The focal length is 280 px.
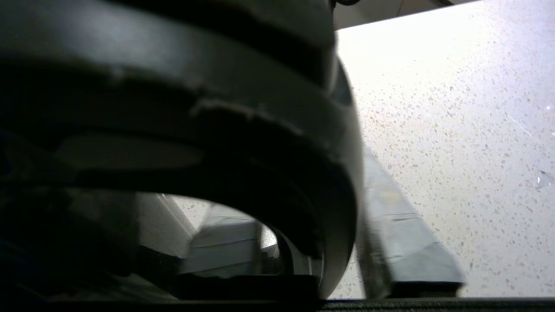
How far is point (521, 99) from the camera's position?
0.30m

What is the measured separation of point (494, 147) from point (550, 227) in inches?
3.15

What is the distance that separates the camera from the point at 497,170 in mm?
249

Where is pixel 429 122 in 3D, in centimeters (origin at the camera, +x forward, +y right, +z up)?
(28.3, 15.6, 3.5)

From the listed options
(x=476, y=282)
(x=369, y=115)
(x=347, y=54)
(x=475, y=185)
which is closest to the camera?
(x=476, y=282)

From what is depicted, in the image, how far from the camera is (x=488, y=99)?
0.991 feet

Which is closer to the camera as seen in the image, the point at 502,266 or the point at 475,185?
the point at 502,266

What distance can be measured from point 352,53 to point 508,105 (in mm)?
182

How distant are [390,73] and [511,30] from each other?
21.5cm

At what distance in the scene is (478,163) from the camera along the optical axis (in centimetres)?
25.3

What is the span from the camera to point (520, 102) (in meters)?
0.30

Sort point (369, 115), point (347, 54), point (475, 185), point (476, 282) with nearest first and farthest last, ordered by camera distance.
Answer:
point (476, 282) → point (475, 185) → point (369, 115) → point (347, 54)

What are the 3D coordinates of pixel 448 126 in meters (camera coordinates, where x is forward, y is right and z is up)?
(0.280, 0.173, 0.031)

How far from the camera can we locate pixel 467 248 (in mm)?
208

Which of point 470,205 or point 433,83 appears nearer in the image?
point 470,205

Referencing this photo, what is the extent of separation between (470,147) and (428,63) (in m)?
0.13

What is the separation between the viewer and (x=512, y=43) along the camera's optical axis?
0.37 metres

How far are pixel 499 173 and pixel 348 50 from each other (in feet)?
0.72

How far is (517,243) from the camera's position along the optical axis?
0.21 meters

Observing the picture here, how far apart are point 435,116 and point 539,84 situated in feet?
0.48

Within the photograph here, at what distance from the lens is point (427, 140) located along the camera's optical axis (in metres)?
0.27

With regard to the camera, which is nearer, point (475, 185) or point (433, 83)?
point (475, 185)

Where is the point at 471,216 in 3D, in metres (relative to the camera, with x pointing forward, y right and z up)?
(0.223, 0.157, -0.049)
